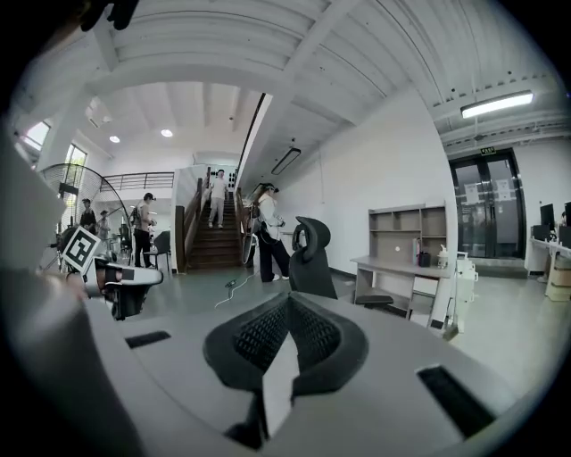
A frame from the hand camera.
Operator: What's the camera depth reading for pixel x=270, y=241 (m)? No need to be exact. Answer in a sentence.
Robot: Measured from the camera, pixel x=270, y=241 is 2.0 m away.
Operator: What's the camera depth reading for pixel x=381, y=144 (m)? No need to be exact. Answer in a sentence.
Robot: Measured from the camera, pixel x=381, y=144 is 1.4 m away.
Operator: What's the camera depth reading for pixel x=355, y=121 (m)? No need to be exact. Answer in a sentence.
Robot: Measured from the camera, pixel x=355, y=121 is 1.6 m away.
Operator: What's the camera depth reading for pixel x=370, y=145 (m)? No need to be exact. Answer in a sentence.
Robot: Measured from the camera, pixel x=370, y=145 is 1.6 m away.
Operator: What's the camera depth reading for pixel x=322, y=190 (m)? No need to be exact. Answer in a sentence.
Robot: Measured from the camera, pixel x=322, y=190 is 2.5 m away.
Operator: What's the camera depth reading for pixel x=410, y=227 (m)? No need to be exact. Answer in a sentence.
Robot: Measured from the camera, pixel x=410, y=227 is 1.2 m away.
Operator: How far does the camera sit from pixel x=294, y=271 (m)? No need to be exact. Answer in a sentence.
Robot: The z-distance from the camera to pixel x=294, y=271 is 0.4 m.
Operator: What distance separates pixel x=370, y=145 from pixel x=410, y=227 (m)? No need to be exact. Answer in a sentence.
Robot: From pixel x=370, y=145 to pixel x=410, y=227 it is 1.2 m.
